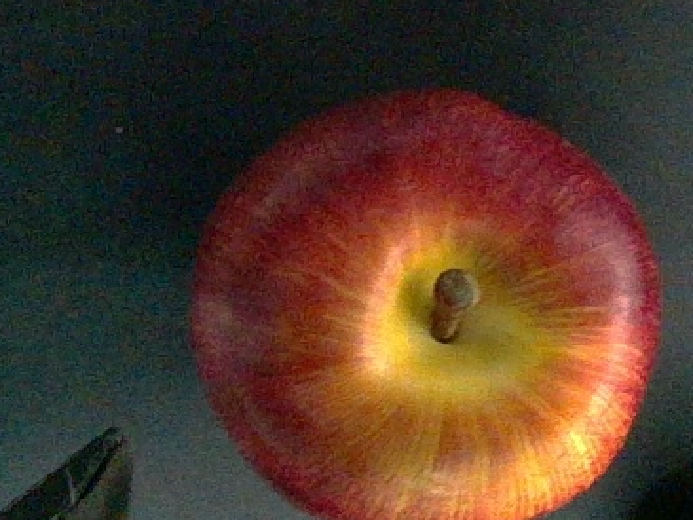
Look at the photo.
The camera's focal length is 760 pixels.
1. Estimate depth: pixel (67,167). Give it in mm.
Maybe 176 millimeters.
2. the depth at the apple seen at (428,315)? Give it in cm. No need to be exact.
That's 11 centimeters.
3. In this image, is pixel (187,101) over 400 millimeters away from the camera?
no
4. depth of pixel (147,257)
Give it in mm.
Looks like 175 millimeters.
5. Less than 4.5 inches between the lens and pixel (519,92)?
no
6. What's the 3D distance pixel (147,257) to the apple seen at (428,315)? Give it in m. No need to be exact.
0.09 meters or so.
